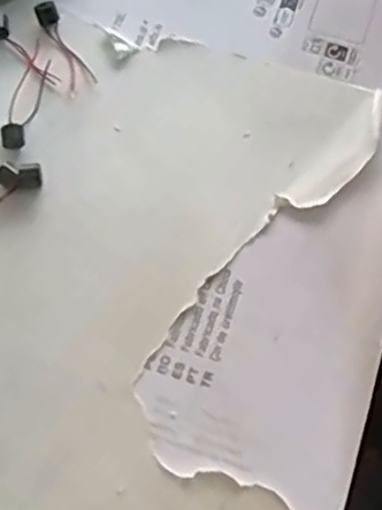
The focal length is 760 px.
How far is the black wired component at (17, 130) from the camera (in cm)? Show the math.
Opposite edges: (40, 43), (1, 141)
True size ~ 5.4 cm
Apparent size = sqrt((40 - 1)**2 + (141 - 43)**2) = 105 px
Distance = focal length * true size / apparent size = 760 * 5.4 / 105 = 39.1 cm
